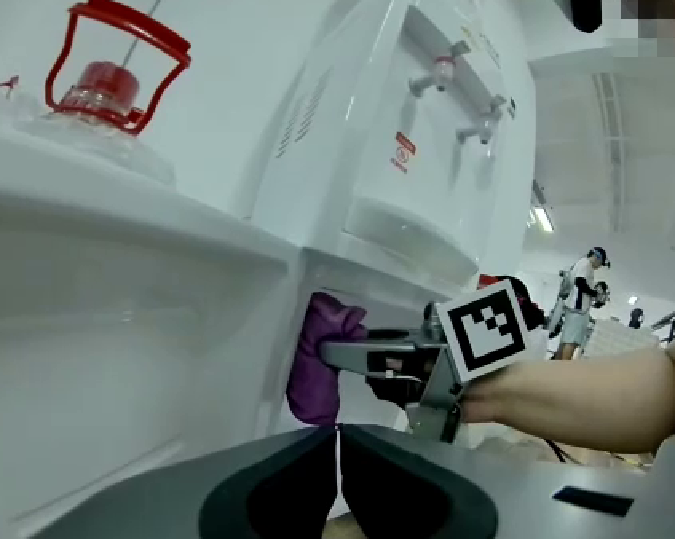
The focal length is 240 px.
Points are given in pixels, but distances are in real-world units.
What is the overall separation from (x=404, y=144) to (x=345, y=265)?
16.6 centimetres

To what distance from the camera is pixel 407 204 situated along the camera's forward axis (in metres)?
0.276

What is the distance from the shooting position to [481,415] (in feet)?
0.589

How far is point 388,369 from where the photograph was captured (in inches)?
7.89

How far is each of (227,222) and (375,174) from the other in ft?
0.584

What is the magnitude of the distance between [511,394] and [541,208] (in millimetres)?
5155

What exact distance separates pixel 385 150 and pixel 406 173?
0.039 meters

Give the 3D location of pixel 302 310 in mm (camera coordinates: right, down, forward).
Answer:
(-32, 36, 212)

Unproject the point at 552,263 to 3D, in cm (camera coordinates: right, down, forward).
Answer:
(434.3, -26.3, 397.1)

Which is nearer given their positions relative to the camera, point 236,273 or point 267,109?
point 236,273

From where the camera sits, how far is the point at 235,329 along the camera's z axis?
0.535 ft

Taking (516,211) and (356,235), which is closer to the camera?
(356,235)

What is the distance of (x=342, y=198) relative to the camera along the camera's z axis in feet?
0.664

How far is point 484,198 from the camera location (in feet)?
1.174

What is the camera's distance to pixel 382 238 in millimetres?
214

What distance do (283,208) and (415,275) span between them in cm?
16.8

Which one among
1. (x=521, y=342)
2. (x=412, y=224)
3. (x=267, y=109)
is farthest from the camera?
(x=267, y=109)

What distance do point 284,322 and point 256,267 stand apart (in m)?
0.056

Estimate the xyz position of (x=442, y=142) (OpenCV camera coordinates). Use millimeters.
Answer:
(145, -180, 309)

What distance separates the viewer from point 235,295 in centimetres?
16.0

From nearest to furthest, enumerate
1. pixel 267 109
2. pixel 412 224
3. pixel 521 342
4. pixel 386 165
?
pixel 521 342 < pixel 412 224 < pixel 386 165 < pixel 267 109

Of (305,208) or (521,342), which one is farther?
(305,208)

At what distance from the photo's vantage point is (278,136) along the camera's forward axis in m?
0.404
